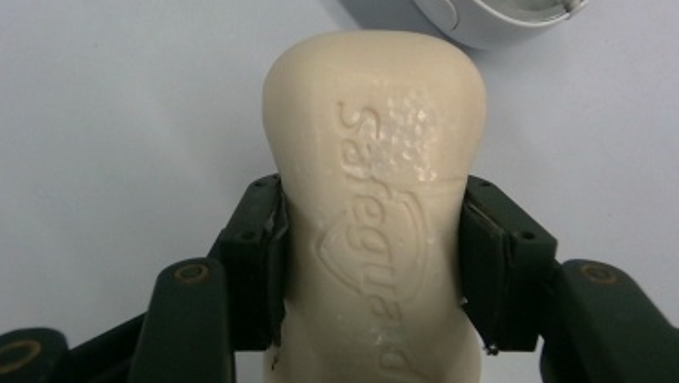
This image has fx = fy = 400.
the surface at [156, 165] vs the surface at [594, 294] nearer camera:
The surface at [594, 294]
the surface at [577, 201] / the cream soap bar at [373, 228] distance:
0.163 metres
